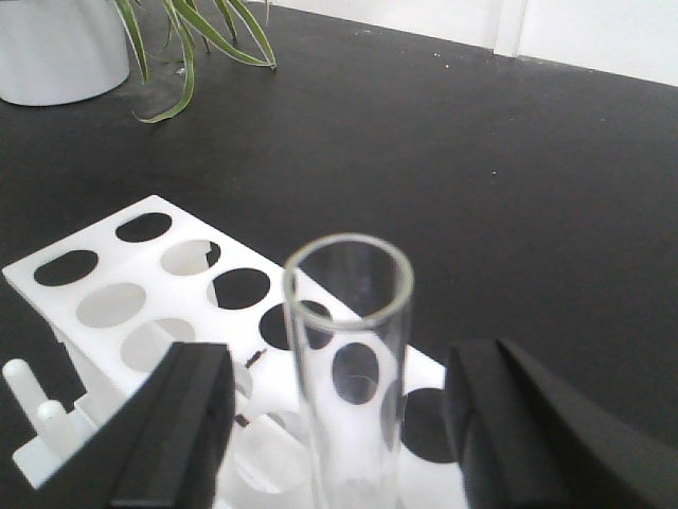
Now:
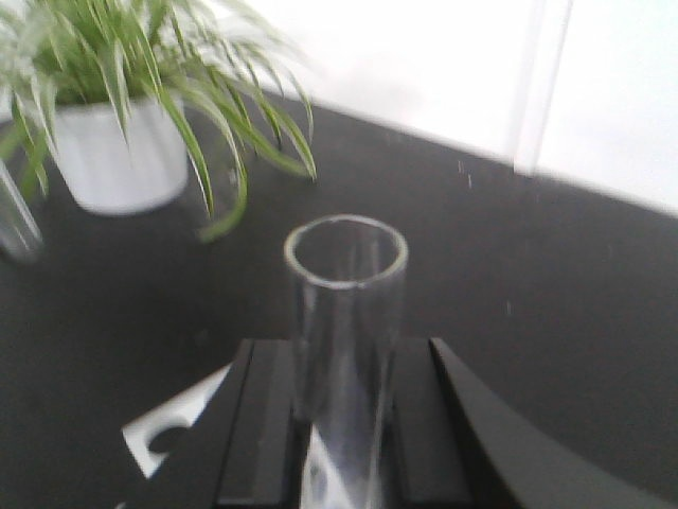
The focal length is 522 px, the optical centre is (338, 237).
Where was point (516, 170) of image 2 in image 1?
[496, 51]
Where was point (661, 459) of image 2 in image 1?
out of view
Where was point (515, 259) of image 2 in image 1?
[499, 131]
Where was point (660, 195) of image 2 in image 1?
[653, 64]
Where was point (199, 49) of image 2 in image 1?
out of view
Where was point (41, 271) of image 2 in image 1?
out of view
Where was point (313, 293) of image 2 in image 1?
moved
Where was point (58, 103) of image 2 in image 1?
out of view
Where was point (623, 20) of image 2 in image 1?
out of view
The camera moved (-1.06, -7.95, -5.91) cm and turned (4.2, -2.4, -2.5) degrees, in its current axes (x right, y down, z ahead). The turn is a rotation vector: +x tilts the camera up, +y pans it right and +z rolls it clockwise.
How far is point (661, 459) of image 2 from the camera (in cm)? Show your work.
Match in image 1: out of view, so can't triangulate
Depth by eye ~ 36.3 cm
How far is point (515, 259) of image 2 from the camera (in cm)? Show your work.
Match in image 1: (499, 131)
Lens distortion: small
Without the rotation = (499, 131) rotated by (-4.2, 2.4, 2.5) degrees = (525, 177)
Disparity in y = 177 - 259 = -82 px
Pixels from centre = 177 - 237 = -60 px
Depth = (focal length * move down - pixels from centre * move ahead) / disparity = (522 * (-7.95) - (-60) * (-5.91)) / (-82) = (-4149.9 - 354.6) / (-82) = -4504.5 / (-82) = 54.9 cm
